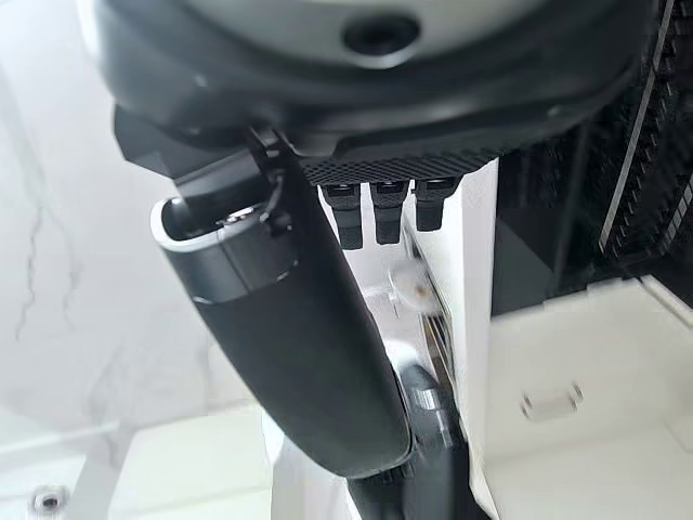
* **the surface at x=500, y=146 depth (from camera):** 6 cm
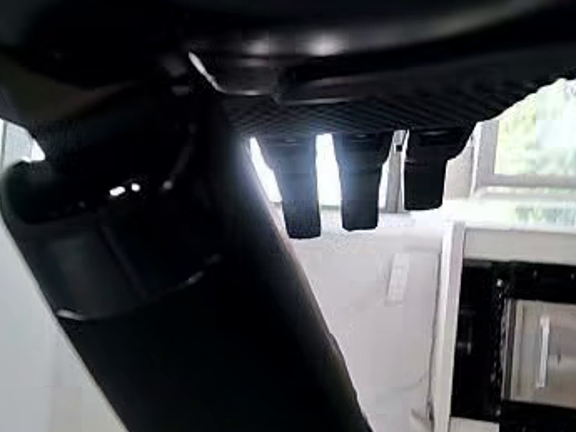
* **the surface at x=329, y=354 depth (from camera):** 8 cm
